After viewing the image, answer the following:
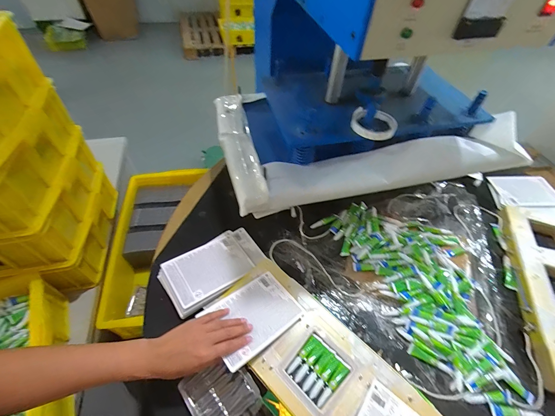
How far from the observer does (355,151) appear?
60.2 centimetres

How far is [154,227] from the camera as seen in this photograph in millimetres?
944

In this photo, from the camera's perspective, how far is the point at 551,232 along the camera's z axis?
688 millimetres

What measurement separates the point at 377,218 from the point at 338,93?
1.041ft

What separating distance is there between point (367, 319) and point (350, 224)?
0.225m

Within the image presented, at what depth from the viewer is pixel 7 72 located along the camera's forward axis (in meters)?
0.531

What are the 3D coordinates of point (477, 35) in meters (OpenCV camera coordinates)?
(0.286, -0.246, 0.387)

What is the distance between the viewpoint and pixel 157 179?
3.429ft

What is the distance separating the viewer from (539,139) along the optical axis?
2.021 metres

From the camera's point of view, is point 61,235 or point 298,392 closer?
point 298,392

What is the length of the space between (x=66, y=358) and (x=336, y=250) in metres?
0.514

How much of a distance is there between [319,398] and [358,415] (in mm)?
62

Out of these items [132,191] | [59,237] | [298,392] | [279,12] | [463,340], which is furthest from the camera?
[132,191]

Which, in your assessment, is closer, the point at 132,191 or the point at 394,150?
the point at 394,150

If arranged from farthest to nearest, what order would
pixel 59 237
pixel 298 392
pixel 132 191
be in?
pixel 132 191, pixel 59 237, pixel 298 392

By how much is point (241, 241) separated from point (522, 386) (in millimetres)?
601

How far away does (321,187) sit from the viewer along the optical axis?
0.580 m

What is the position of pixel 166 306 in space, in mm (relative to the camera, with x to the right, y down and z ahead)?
(-228, 202, 557)

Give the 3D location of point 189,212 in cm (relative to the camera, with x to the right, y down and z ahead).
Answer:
(-22.8, 1.3, 70.6)

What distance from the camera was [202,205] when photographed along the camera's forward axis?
0.715 meters

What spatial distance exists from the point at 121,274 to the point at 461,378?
95.0cm

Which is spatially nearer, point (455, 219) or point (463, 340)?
point (463, 340)

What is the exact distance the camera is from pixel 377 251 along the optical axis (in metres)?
0.620
